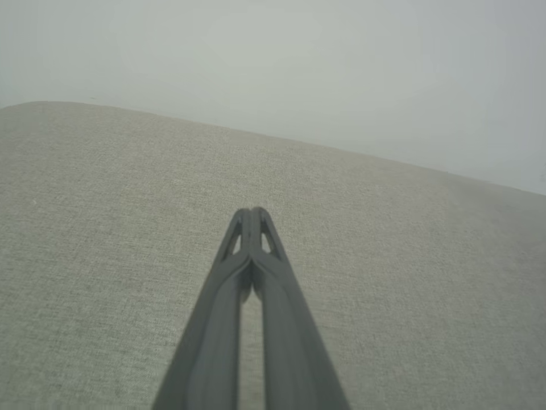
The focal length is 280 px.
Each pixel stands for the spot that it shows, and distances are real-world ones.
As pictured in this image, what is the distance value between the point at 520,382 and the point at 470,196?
28.0cm

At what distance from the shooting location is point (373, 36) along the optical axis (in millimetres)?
529

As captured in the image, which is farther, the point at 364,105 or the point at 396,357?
the point at 364,105

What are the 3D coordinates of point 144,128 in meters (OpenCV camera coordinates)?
(-0.186, -0.111, 0.392)

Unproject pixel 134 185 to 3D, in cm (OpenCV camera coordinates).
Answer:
(-14.1, -2.0, 27.8)

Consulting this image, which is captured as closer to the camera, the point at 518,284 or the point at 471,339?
the point at 471,339

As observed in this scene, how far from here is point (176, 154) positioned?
342mm

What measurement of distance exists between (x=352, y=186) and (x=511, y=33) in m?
0.507

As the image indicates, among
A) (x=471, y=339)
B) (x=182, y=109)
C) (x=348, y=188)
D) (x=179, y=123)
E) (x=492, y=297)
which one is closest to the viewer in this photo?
(x=471, y=339)

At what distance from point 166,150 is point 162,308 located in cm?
21.6

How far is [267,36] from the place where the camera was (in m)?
0.529

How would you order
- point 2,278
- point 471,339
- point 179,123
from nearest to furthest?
point 2,278 → point 471,339 → point 179,123

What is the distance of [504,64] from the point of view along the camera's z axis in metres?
0.561

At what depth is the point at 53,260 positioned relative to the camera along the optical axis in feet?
0.645

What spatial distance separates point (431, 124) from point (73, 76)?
0.812 meters

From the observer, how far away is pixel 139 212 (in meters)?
0.250

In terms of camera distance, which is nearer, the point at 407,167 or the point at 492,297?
the point at 492,297

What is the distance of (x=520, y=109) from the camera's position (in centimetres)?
61.7

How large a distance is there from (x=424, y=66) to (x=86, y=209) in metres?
0.642

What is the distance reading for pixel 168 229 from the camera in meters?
0.242

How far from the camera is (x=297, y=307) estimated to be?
0.219ft

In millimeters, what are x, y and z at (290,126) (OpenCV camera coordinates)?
(41, -182, 643)

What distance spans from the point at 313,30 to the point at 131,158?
42.5 centimetres
